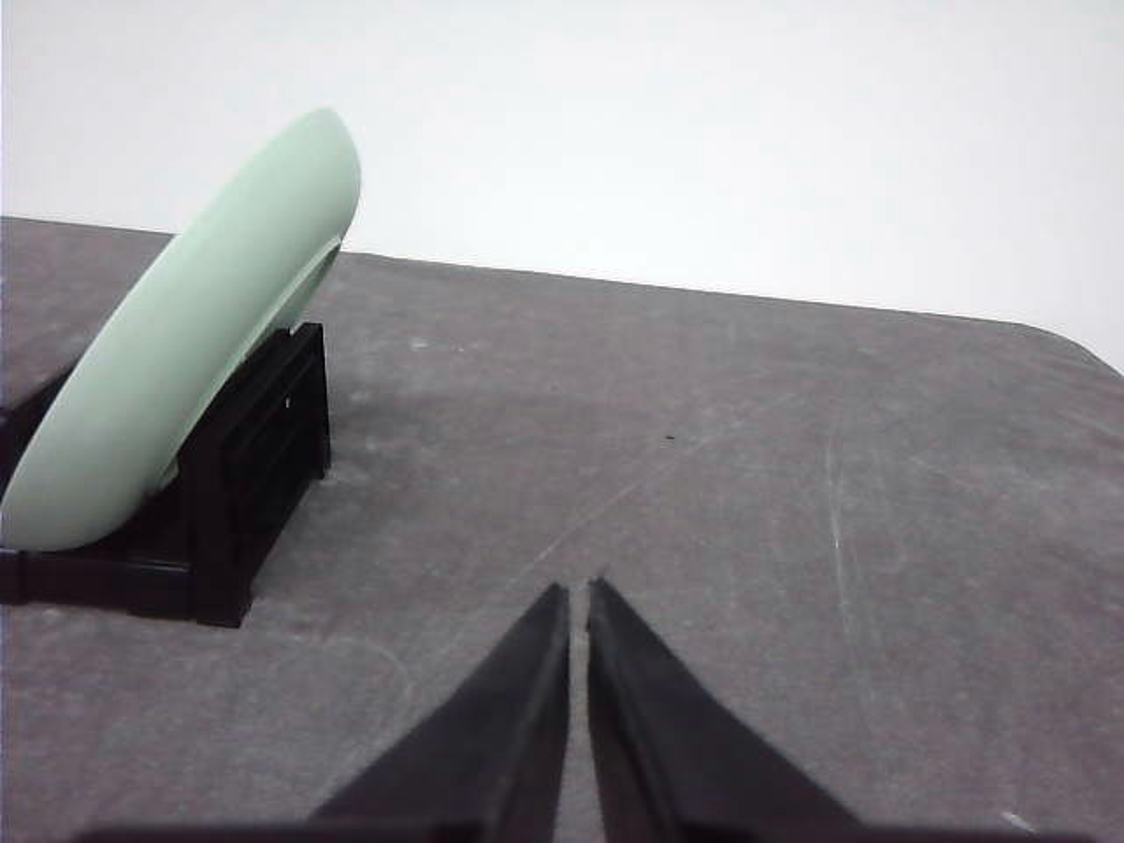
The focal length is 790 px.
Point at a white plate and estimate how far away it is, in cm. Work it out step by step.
Position in the image: (236, 280)
Endpoints: (20, 548), (348, 134)
Apparent size = √((348 - 20)² + (548 - 134)²) = 528 px
Physical size ≈ 17.2 cm
Depth = focal length × physical size / apparent size = 790 × 17.2 / 528 = 25.7 cm
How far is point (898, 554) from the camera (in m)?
0.383
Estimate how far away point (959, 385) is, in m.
0.579
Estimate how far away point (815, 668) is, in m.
0.311
